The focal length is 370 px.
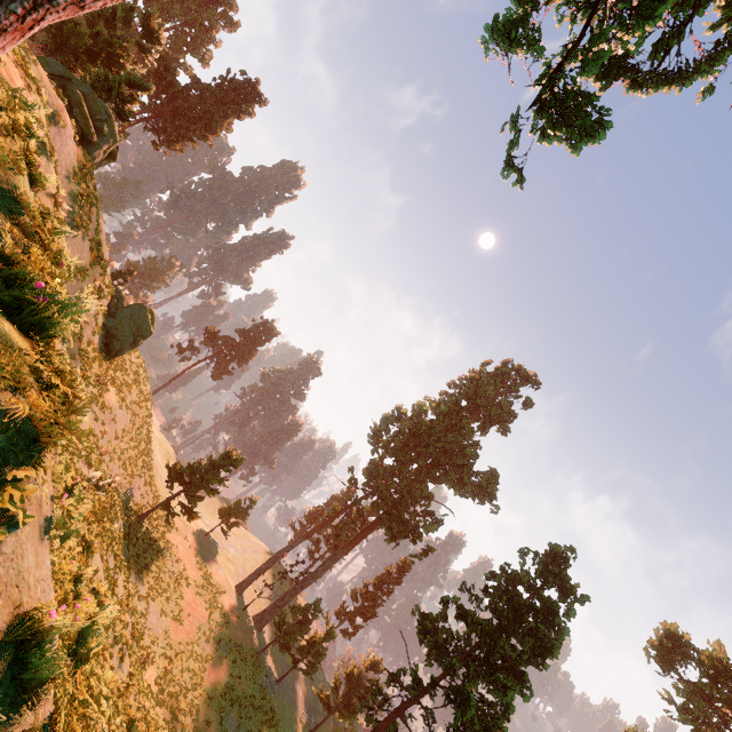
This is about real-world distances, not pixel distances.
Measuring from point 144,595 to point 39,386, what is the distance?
2832cm

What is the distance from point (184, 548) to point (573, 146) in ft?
122

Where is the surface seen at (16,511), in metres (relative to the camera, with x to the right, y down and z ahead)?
(-2.08, 0.87, 2.18)

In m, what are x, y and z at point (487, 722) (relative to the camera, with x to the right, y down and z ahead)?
(6.94, 20.29, 20.84)

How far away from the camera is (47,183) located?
481 centimetres

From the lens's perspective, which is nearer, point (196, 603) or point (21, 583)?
point (21, 583)

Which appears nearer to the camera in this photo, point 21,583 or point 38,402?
point 21,583

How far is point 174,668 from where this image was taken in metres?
22.3

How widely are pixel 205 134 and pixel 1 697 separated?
5298 cm

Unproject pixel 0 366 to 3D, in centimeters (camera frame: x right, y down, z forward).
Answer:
(-242, 0, 242)

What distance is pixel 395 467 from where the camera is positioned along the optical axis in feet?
139

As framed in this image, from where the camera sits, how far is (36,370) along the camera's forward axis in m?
2.69

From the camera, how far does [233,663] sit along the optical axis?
26.7 meters

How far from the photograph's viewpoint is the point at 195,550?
32531mm

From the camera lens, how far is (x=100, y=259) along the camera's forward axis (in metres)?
20.9

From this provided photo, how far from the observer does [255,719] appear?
83.7 ft

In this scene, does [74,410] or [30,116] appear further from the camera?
[30,116]

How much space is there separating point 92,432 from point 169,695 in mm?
15530

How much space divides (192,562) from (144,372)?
16.7 metres

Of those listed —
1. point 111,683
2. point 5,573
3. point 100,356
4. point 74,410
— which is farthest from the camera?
point 100,356

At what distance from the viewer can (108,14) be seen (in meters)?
24.4

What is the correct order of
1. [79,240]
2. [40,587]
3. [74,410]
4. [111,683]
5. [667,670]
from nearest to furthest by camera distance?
[40,587] < [74,410] < [111,683] < [79,240] < [667,670]

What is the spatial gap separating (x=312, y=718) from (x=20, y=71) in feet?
167
